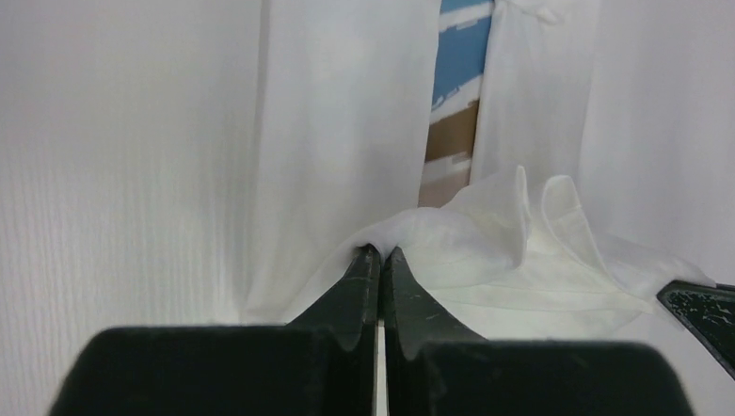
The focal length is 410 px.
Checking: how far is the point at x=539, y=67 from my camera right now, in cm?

30 centimeters.

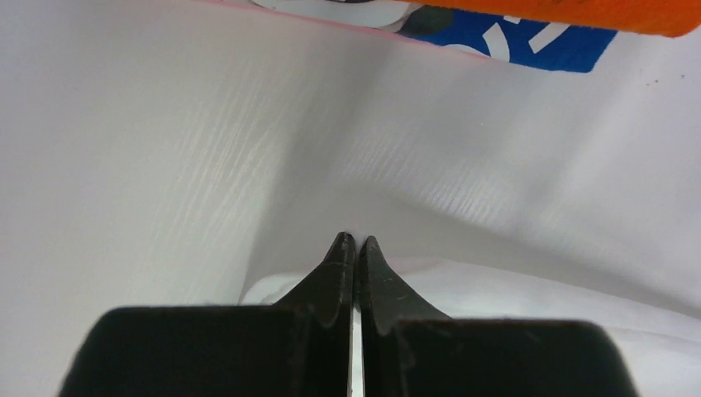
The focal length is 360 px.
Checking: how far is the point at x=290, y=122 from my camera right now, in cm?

19 centimeters.

